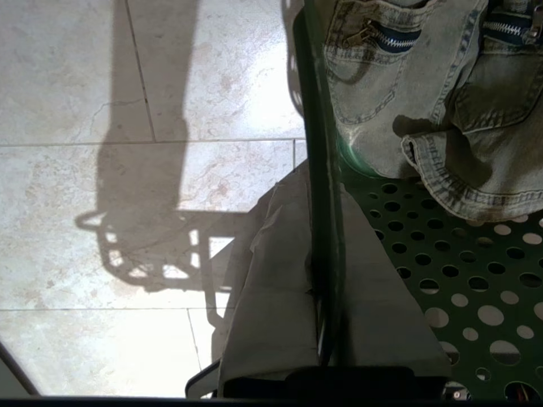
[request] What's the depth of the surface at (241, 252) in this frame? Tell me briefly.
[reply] The surface at (241, 252) sits about 66.7 cm away.
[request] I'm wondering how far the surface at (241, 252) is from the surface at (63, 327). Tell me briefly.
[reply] About 43.0 cm.
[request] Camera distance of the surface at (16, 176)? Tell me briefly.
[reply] Approximately 58.8 cm.
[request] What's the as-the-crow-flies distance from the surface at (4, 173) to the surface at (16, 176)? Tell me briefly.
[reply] Somewhere around 1.8 cm.
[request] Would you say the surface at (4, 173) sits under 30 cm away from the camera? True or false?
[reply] false
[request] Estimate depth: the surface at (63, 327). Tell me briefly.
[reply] The camera is 76.6 cm from the surface at (63, 327).
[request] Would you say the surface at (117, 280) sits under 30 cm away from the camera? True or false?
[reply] false
